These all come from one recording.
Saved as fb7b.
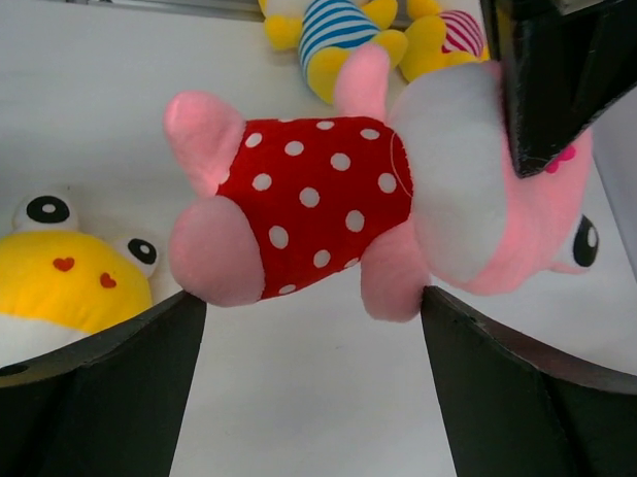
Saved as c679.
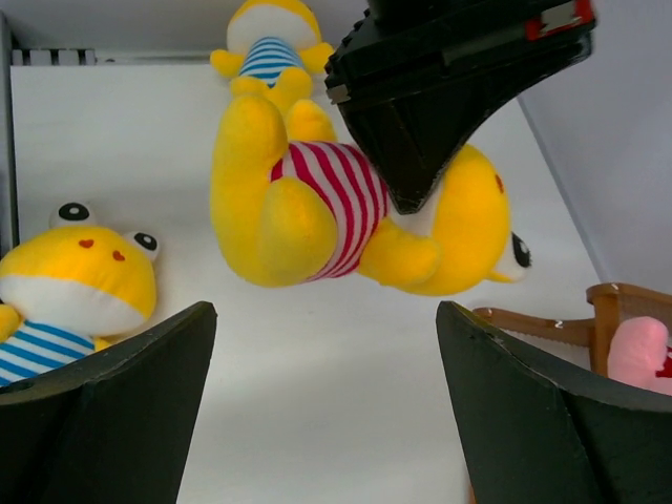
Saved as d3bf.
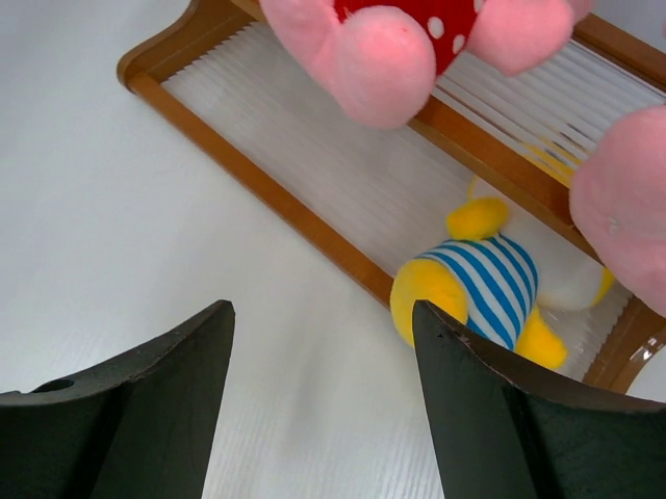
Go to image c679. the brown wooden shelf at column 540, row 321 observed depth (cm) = 48.3
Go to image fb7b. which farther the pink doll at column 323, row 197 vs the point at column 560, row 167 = point at column 560, row 167
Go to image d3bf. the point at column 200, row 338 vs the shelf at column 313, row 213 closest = point at column 200, row 338
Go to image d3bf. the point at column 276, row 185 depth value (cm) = 34.7
